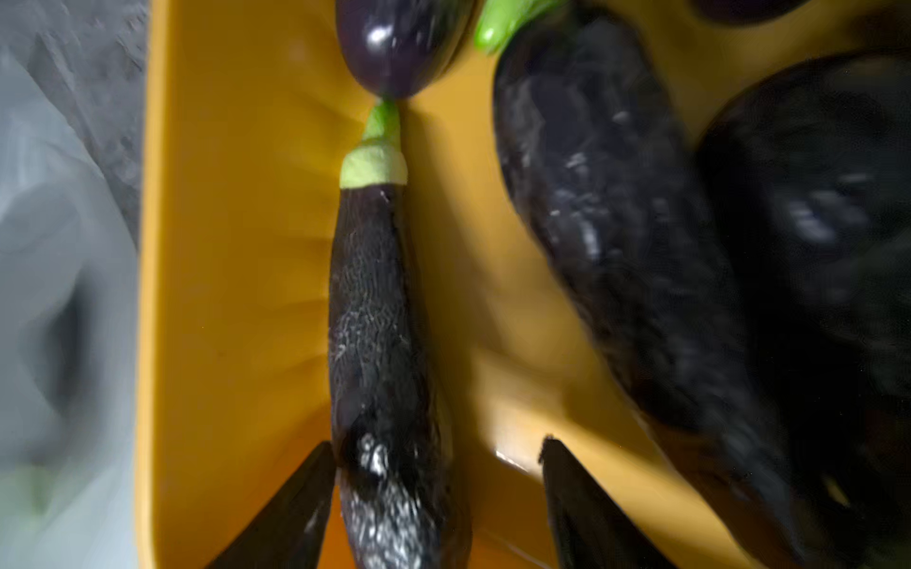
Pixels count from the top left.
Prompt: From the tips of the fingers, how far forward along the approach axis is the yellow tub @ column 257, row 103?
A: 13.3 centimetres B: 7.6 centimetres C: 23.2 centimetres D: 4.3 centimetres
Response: D

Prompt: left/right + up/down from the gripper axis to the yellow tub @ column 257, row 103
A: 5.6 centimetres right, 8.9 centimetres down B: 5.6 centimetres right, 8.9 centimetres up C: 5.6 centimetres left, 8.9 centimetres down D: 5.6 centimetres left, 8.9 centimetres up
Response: D

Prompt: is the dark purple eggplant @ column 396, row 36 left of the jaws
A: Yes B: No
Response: A

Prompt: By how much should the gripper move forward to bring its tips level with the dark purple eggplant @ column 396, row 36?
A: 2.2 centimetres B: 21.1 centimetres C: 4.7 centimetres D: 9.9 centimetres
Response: C

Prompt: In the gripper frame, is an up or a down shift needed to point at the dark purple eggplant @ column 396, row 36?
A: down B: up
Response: B

